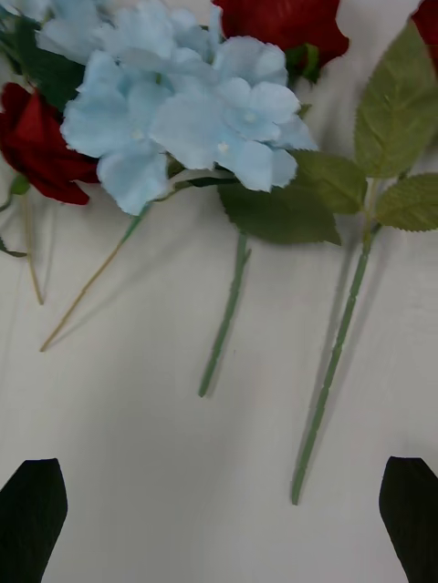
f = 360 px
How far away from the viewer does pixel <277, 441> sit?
26.9 cm
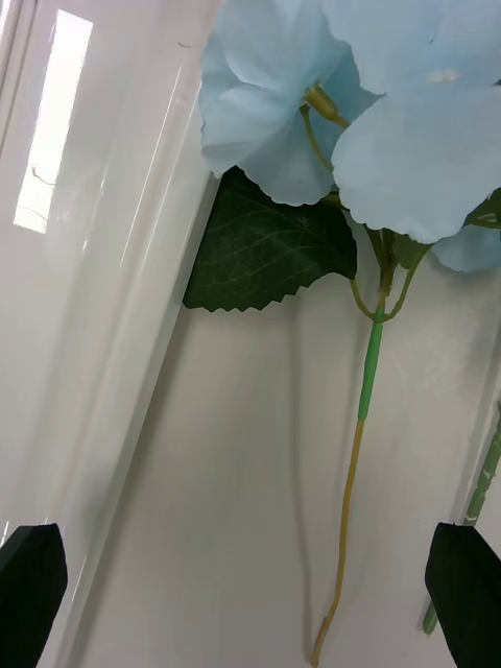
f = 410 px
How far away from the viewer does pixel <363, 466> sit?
20.4 cm
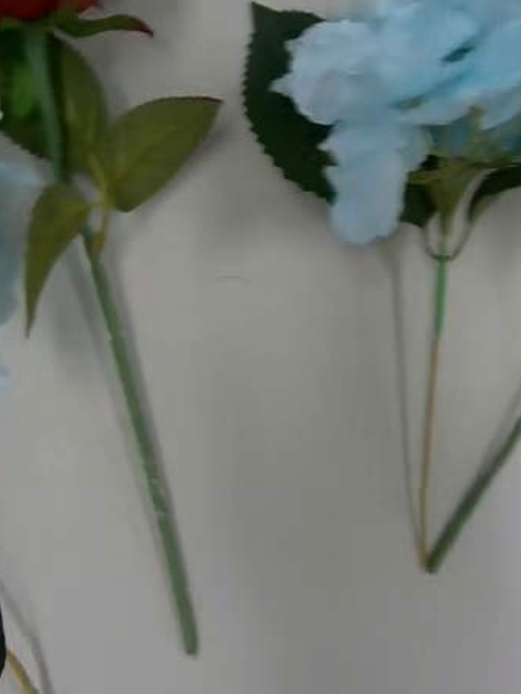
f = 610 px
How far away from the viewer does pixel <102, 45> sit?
22.9 cm
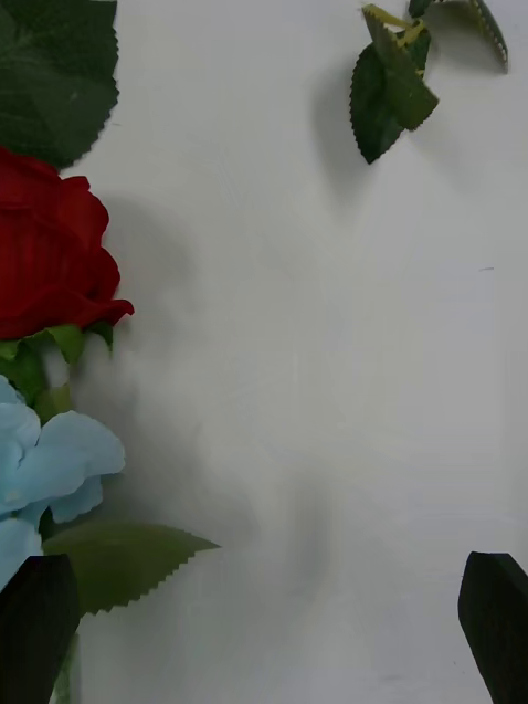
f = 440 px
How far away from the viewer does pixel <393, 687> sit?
18.1 cm
